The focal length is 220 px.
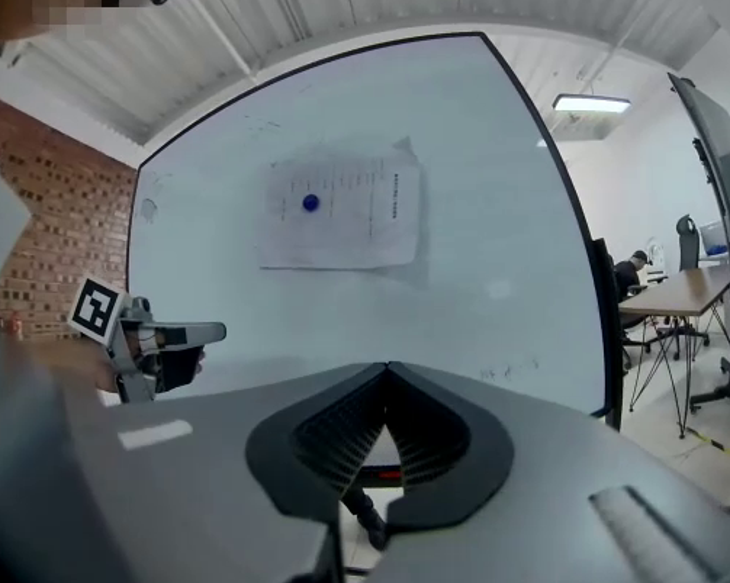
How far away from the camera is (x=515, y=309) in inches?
10.88

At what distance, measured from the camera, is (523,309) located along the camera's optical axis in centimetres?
27.3

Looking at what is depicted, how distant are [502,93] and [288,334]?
599mm

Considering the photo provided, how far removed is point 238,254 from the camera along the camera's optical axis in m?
0.399

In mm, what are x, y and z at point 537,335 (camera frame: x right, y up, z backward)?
(250, -73, -268)

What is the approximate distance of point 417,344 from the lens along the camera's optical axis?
0.313 m

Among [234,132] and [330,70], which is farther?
[234,132]

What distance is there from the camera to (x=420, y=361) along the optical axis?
312 millimetres

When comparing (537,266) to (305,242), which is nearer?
(537,266)

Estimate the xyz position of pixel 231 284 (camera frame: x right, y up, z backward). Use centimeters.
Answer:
(-26.2, 0.7, -40.3)

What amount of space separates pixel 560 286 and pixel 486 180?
0.660 ft

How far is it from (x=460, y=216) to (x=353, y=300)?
0.682 feet

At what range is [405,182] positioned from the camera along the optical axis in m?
0.316

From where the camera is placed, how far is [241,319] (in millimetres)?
396

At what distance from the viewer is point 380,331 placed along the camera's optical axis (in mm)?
327

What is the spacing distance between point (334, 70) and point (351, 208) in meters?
0.375

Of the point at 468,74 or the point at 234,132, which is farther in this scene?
the point at 234,132
